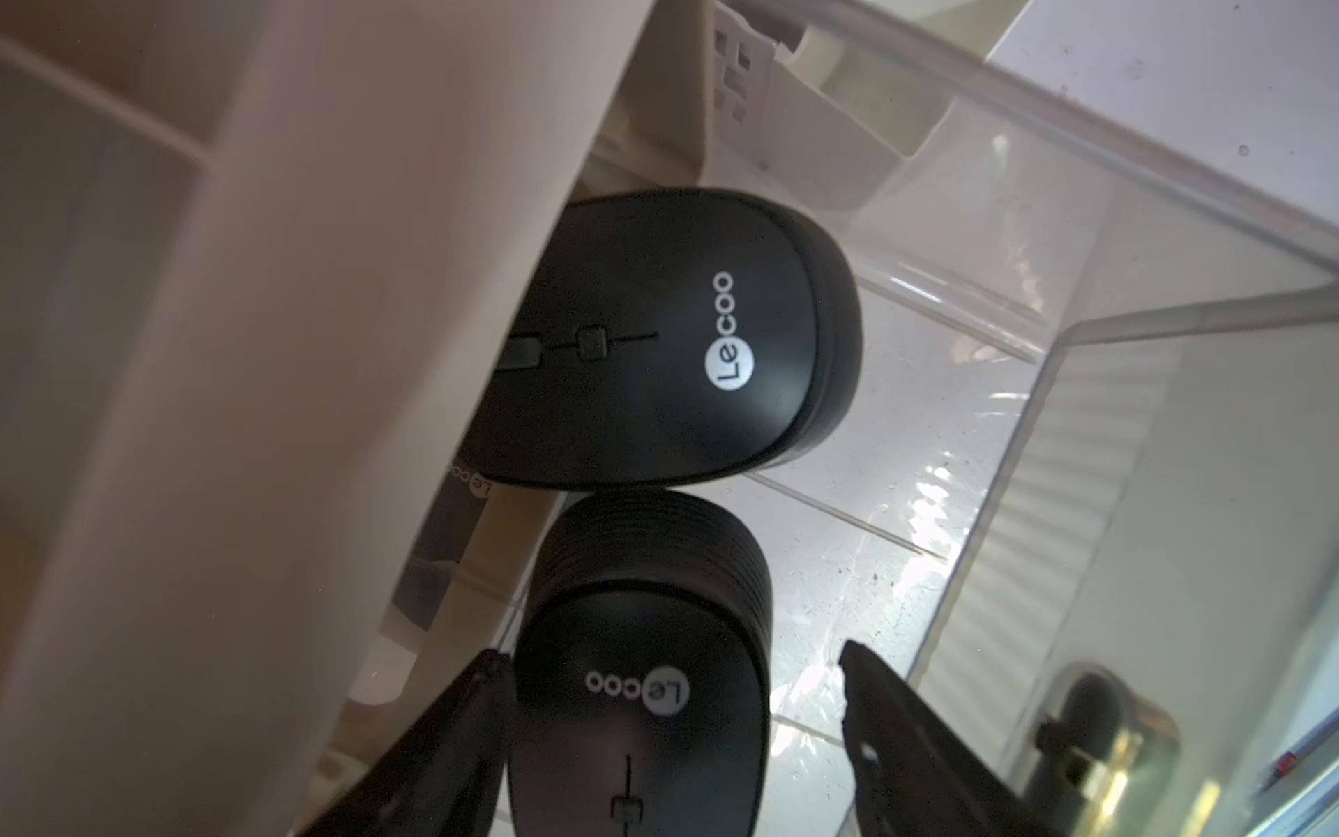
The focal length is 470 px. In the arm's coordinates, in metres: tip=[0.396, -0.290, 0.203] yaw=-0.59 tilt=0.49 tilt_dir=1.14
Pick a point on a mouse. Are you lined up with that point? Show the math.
Mouse: at (676, 370)
Spot straight below the gripper: (671, 676)
Error right in the picture ≈ 0.001 m
Error up in the picture ≈ 0.057 m
Picture right, in the arm's axes = (cos(yaw), sin(yaw)) = (cos(-0.59), sin(-0.59)) = (0.831, -0.556)
Picture up, in the arm's axes = (-sin(yaw), cos(yaw)) = (0.556, 0.831)
Move = error right × picture right + error up × picture up = 0.001 × (0.831, -0.556) + 0.057 × (0.556, 0.831) = (0.033, 0.047) m
Goal = tip + move = (0.396, -0.290) + (0.033, 0.047) = (0.429, -0.243) m
Distance to move = √(0.033² + 0.047²) = 0.057 m
Lined up (within 0.02 m)? 0.057 ≥ 0.02, so no
